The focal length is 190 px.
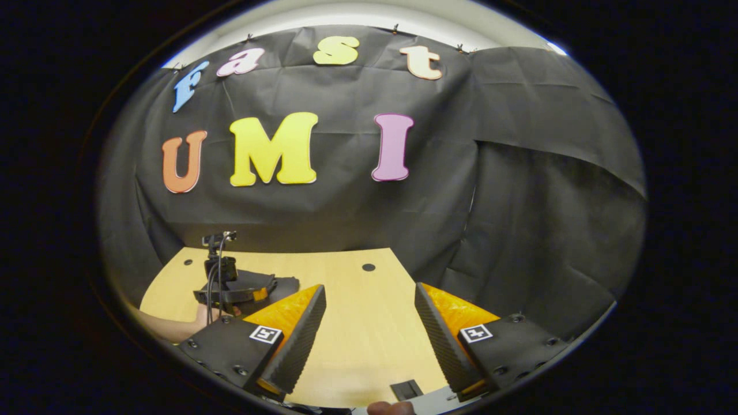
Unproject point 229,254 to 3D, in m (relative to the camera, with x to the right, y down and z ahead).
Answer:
(-0.656, 0.223, 0.658)

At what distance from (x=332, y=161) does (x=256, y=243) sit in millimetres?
548

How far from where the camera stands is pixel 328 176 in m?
0.745

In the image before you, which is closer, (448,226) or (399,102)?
(399,102)

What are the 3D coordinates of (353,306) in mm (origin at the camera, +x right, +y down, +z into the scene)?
(-52, 320, 489)

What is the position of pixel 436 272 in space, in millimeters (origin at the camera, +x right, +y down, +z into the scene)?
(431, 449, 1097)

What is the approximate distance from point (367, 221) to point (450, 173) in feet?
1.759

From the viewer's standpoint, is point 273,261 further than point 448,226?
No

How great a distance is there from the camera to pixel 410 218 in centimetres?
94.2

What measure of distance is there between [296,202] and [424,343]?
2.402 feet

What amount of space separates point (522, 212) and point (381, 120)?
83.8 centimetres

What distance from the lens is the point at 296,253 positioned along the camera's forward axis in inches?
29.91

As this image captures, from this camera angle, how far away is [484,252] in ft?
2.854

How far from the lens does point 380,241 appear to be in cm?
92.9

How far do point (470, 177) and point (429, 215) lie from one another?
13.64 inches

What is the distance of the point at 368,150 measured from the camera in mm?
757

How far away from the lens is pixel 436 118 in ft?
2.638

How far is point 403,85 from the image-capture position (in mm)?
702

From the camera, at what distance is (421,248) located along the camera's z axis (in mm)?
1034

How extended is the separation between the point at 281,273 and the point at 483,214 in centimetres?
102.0
